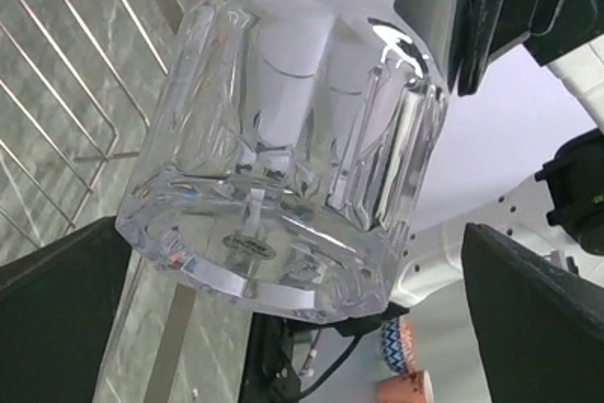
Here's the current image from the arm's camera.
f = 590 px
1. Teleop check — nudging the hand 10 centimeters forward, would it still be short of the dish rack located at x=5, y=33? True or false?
true
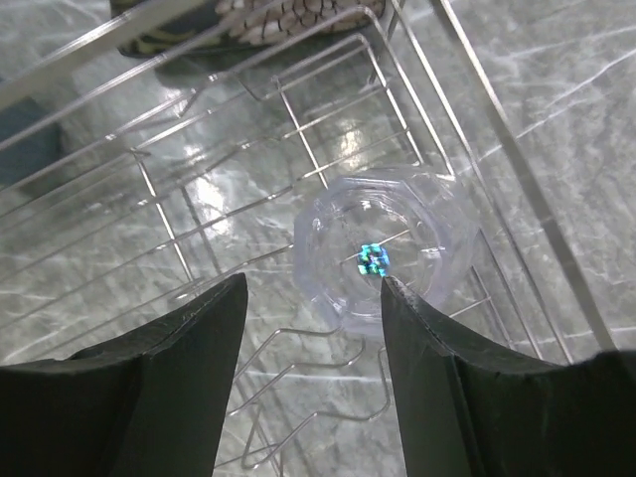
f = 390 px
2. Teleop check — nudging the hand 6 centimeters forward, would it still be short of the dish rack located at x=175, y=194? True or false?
true
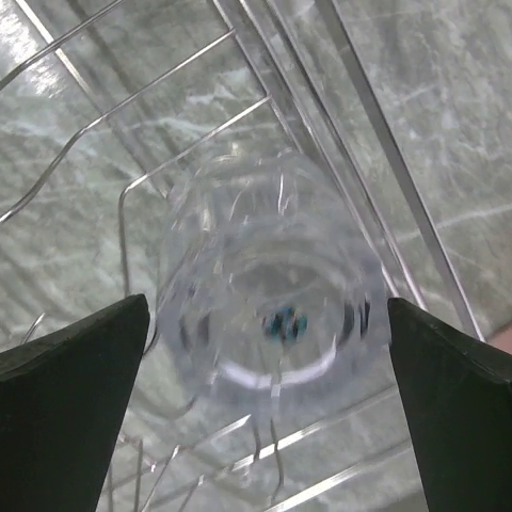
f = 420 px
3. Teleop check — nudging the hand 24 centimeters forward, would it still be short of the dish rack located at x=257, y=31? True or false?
false
